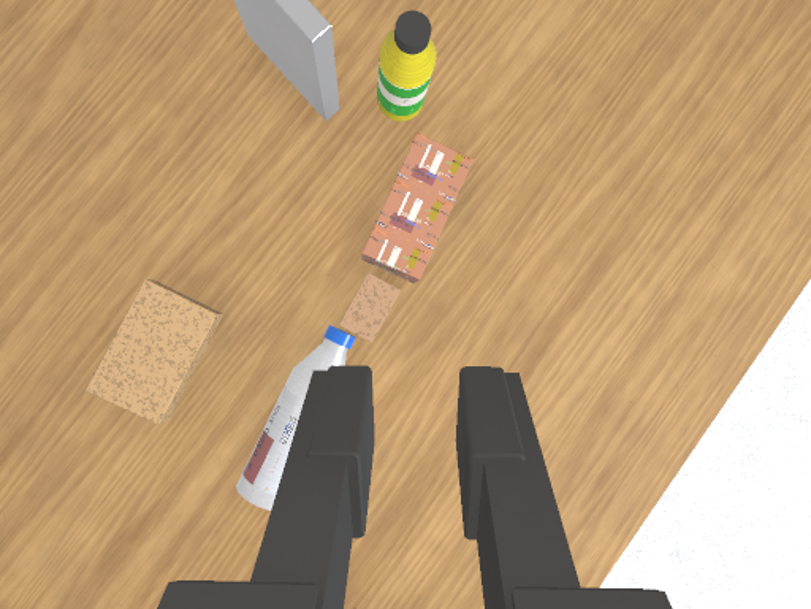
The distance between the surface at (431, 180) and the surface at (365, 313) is 16 centimetres.
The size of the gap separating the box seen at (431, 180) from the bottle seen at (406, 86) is 3 centimetres.
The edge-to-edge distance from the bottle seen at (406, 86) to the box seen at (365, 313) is 18 centimetres.
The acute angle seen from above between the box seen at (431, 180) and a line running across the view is 66 degrees.
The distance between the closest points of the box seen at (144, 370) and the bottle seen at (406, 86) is 27 centimetres.
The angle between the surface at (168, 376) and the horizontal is 0 degrees.
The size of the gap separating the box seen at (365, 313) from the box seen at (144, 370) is 12 centimetres.
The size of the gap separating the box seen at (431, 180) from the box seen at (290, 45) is 9 centimetres.
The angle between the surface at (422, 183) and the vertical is 90 degrees.
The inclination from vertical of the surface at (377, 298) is 90 degrees.
